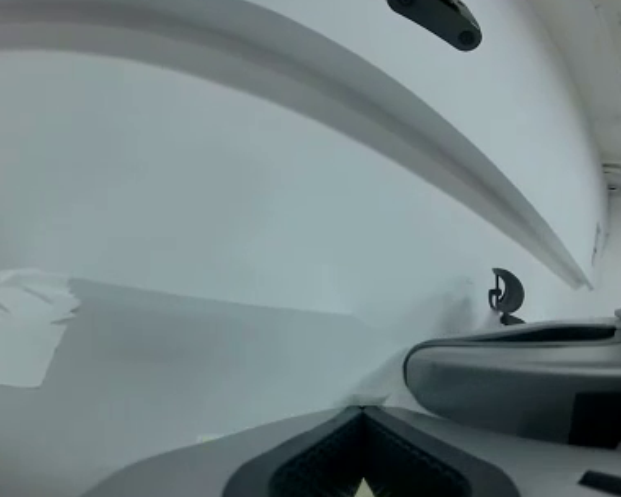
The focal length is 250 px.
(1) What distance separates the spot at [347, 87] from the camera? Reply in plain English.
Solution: The camera's distance to the spot at [347, 87] comes out to 75.4 cm.
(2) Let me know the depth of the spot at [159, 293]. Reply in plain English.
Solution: From where the picture was taken, the spot at [159, 293] is about 61.7 cm away.
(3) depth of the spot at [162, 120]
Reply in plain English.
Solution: The distance between the lens and the spot at [162, 120] is 60.3 cm.
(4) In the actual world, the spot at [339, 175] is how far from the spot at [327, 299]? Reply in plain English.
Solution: The Euclidean distance from the spot at [339, 175] to the spot at [327, 299] measures 40.5 cm.
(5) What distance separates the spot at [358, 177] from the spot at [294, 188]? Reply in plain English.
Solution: Between the spot at [358, 177] and the spot at [294, 188], the distance is 22.3 cm.
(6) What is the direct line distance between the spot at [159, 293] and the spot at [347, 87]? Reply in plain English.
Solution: The spot at [159, 293] and the spot at [347, 87] sit about 82.4 cm from each other.
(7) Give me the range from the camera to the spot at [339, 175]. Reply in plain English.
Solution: Measured from the camera, the spot at [339, 175] is 78.5 cm away.
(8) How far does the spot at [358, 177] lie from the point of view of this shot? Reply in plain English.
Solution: Along the camera's viewing axis, the spot at [358, 177] is 81.0 cm out.
